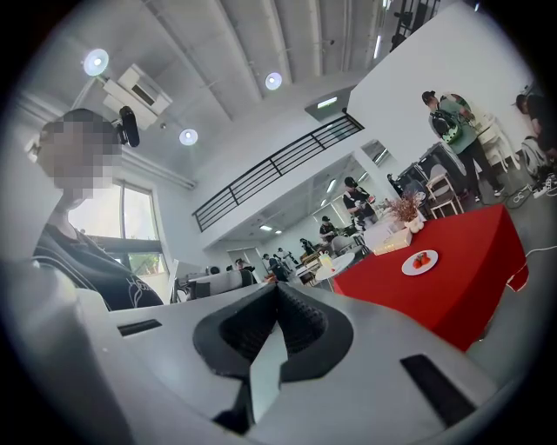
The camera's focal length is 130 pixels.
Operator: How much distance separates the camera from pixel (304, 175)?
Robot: 3236 mm
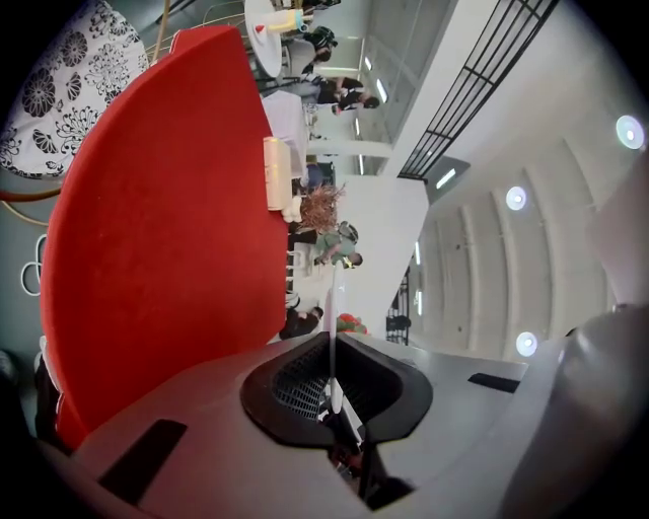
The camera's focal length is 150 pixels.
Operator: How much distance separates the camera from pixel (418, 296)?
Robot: 6935 mm
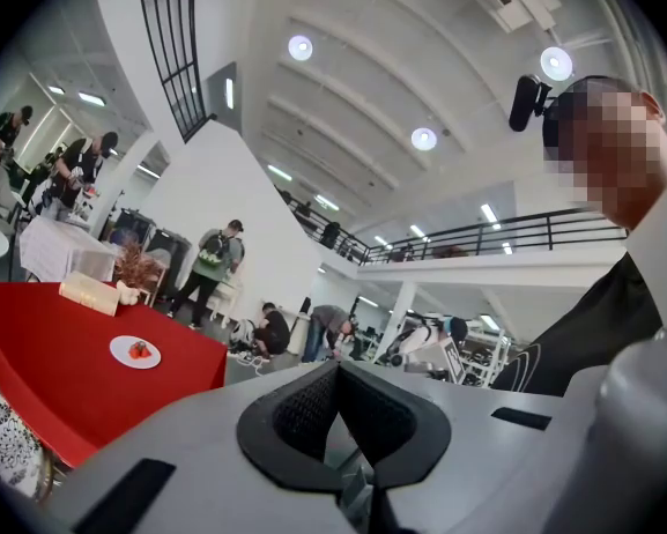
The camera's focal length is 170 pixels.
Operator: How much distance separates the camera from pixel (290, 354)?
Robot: 2867 mm
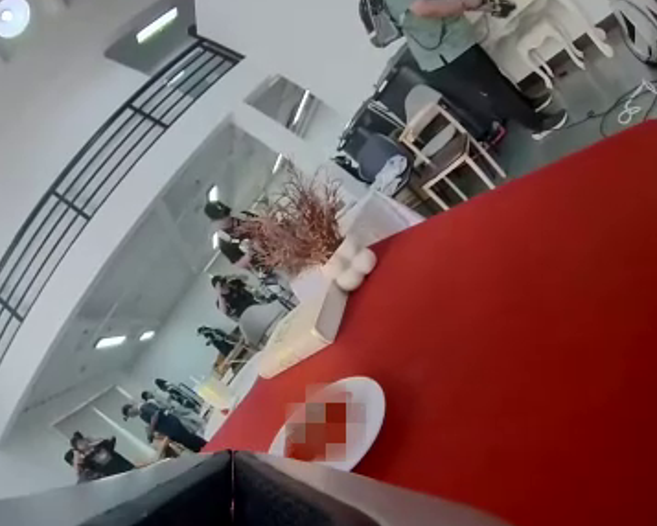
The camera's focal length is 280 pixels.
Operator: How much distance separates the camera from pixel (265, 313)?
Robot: 2322 mm
